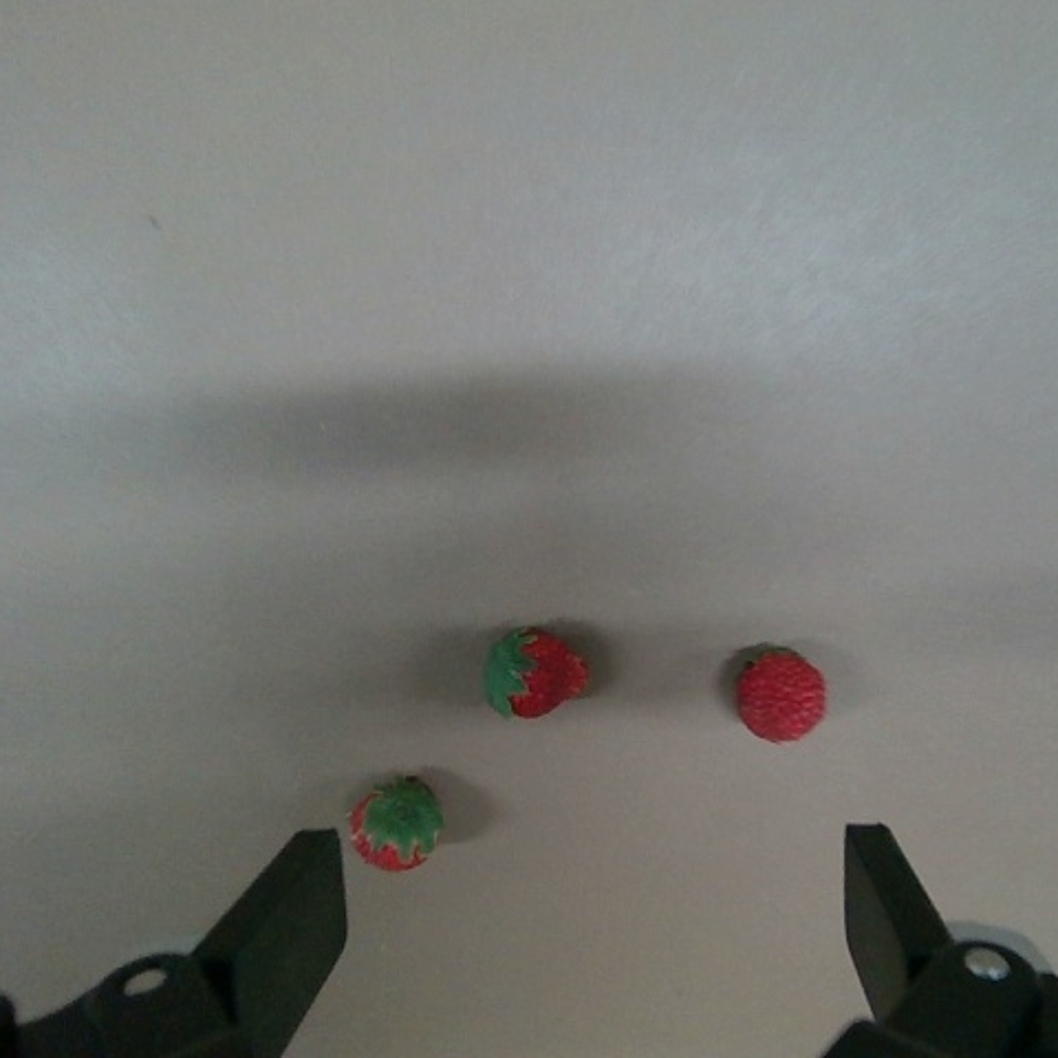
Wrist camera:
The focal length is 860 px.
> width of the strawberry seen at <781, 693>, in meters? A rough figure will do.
0.03 m
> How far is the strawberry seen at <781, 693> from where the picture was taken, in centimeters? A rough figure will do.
29 cm
